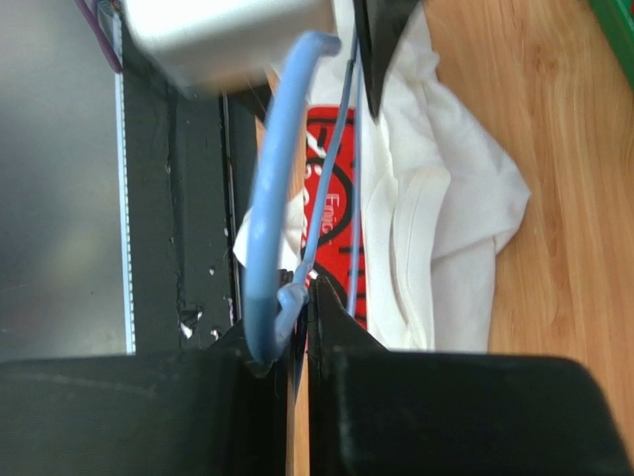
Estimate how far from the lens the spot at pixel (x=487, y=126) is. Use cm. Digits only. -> 38.7
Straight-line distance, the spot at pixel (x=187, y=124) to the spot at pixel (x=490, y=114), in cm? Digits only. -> 30.5
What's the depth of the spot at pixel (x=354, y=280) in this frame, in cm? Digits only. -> 36.6
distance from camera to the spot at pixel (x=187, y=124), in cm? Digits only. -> 45.8
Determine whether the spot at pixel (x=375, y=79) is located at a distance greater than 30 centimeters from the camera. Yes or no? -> no
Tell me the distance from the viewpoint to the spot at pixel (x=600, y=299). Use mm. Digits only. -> 359
